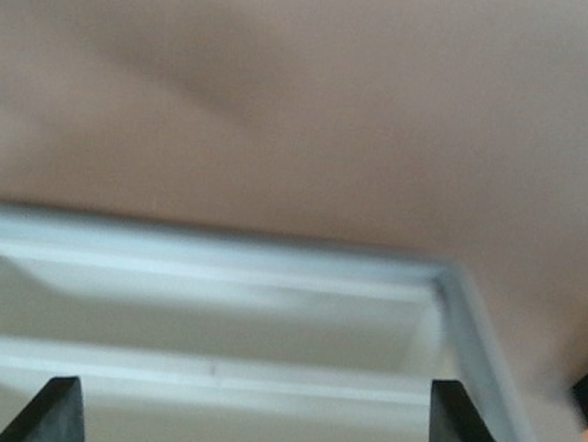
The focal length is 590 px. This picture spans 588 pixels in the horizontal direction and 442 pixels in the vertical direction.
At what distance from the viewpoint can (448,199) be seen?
0.318 meters

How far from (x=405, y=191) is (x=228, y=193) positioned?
9.4 centimetres

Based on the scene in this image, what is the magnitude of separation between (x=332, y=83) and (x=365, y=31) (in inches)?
1.14

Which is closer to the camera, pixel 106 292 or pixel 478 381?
pixel 478 381

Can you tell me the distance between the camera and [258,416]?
0.279m

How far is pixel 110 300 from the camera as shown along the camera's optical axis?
33.1 centimetres

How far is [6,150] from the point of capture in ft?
0.987

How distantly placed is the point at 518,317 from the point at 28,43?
0.317 metres

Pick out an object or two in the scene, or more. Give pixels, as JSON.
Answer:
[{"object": "drawer fronts", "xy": [197, 351]}]

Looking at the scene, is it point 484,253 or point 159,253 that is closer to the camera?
point 159,253

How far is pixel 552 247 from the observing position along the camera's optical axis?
1.110 ft

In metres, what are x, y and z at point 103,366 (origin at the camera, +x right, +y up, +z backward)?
(-0.082, -0.062, -0.256)

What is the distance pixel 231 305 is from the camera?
0.339m

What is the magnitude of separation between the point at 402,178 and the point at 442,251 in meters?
0.058

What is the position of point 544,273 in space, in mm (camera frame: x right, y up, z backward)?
(148, -30, -350)

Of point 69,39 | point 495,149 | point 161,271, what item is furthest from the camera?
point 161,271

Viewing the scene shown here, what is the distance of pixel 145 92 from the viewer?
0.280 m

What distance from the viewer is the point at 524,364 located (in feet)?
1.316
